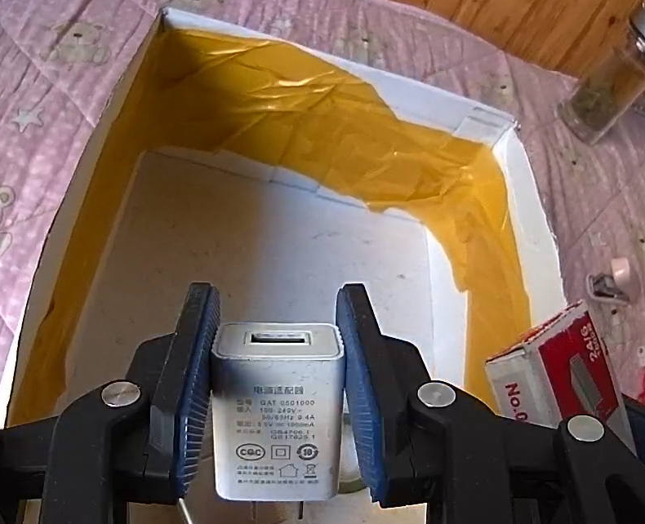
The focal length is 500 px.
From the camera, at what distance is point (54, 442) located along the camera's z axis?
68 mm

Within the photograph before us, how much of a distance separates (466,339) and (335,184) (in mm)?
138

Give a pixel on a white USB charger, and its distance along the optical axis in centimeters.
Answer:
(278, 411), 10.8 centimeters

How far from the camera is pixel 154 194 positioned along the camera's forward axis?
0.31 m

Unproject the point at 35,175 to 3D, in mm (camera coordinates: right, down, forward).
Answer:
(-185, -51, 285)

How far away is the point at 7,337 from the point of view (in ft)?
0.78

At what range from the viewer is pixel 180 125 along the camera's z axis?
30.0 cm

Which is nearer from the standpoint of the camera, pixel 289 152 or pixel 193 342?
pixel 193 342

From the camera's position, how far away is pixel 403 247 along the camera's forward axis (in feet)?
1.20

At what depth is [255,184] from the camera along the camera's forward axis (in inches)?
13.52

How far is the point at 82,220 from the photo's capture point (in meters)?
0.20

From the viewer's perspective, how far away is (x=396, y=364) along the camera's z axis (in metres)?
0.10

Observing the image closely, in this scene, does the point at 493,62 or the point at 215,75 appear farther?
the point at 493,62

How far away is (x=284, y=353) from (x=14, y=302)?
216 millimetres

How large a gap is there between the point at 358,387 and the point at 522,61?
0.62 meters

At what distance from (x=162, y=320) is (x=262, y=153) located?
0.412 ft

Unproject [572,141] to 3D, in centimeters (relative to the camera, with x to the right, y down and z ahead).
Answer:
(29.9, -12.9, 53.3)

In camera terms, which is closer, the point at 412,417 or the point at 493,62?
the point at 412,417
